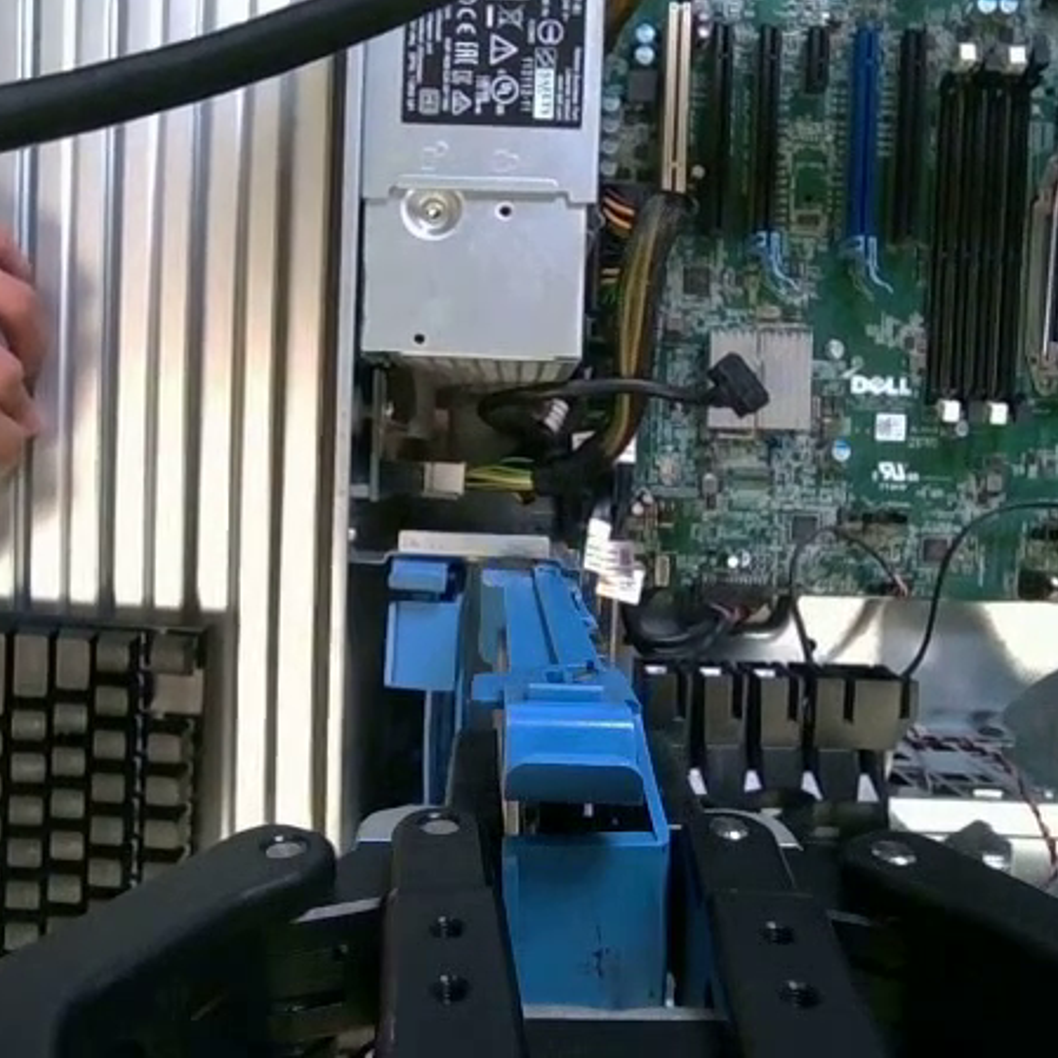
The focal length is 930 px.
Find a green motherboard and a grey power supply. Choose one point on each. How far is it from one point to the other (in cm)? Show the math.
Green motherboard: pixel (971, 349), depth ~ 40.6 cm
Grey power supply: pixel (484, 93), depth ~ 25.7 cm
Offset in the image plane ~ 21.9 cm
Depth offset = 40.6 - 25.7 = 14.9 cm
Straight-line distance = sqrt(offset in the image plane**2 + depth offset**2) = sqrt(21.9**2 + 14.9**2) = 26.5 cm
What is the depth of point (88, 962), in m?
0.082
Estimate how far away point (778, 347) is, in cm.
39.8
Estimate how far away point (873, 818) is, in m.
0.332
